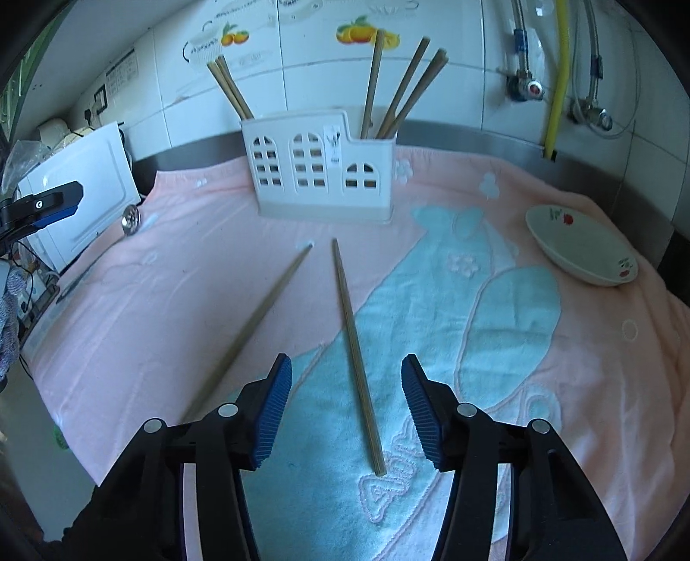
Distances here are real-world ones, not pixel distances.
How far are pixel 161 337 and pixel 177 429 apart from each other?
0.591 ft

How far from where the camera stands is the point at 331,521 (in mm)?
105

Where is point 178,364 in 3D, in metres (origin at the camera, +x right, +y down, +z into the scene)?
(-0.137, 0.059, 0.183)

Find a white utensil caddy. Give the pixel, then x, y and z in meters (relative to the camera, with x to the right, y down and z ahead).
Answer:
[321, 173], at (-0.026, -0.141, 0.289)

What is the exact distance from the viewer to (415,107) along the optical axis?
33.1 cm

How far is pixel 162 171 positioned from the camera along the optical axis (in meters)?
0.479

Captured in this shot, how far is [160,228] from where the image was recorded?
1.201ft

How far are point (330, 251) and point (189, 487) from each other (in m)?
0.252

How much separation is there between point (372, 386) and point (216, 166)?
51.5 centimetres

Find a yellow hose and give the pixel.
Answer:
[562,73]

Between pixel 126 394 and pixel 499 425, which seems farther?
pixel 126 394

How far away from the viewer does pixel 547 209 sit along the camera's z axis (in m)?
0.298

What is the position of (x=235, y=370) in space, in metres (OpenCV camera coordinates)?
(-0.081, 0.057, 0.181)

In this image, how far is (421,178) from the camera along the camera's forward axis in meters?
0.380

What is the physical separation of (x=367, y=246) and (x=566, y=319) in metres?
0.224

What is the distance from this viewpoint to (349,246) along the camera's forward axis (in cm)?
28.7

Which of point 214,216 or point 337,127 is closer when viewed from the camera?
point 337,127

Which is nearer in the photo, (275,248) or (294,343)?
(294,343)

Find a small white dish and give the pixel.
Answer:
(582, 250)

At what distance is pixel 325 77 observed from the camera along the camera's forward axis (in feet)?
1.070
